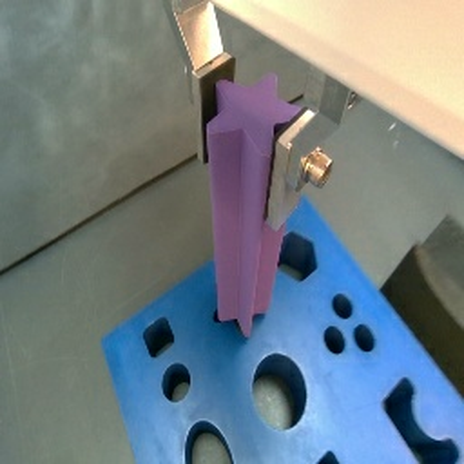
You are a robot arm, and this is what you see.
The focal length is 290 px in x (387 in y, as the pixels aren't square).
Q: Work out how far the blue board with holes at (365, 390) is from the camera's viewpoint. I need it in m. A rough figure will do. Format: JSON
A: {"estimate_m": 0.23}
